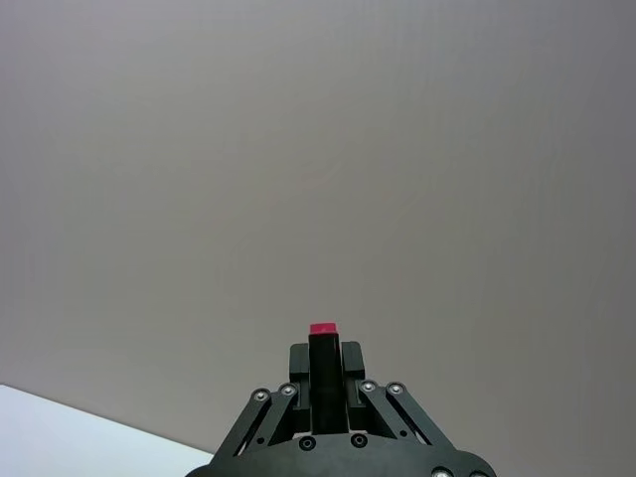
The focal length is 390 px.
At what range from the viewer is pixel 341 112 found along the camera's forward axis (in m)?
0.339

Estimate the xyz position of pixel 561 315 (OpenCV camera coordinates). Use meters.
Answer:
(0.187, 0.058, 0.295)

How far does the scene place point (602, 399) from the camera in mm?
292

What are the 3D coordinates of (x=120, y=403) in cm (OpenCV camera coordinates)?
(-23.6, 20.0, 46.9)

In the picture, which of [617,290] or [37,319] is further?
[37,319]

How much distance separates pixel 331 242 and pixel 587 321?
0.209m

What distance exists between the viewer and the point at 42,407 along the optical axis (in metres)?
0.470

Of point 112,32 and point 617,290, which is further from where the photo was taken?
point 112,32

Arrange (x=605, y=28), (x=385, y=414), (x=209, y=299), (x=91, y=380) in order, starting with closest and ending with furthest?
(x=385, y=414)
(x=605, y=28)
(x=209, y=299)
(x=91, y=380)

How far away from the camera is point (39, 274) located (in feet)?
1.623

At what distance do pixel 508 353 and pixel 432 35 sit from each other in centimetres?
26.0

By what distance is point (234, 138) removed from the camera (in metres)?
0.379

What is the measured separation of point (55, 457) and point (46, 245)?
0.242 meters

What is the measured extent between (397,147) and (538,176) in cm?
10.8

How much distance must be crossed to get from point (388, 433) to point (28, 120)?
55.0 centimetres

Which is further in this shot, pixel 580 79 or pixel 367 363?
pixel 367 363

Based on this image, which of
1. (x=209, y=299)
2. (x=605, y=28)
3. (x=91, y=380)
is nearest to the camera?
(x=605, y=28)

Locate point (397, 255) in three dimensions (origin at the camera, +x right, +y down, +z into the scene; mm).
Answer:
(70, 15, 335)

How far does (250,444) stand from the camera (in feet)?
0.370

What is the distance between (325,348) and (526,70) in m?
0.264

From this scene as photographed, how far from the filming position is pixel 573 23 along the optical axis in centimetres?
27.3

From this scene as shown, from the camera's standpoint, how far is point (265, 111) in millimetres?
364

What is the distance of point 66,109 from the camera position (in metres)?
0.445
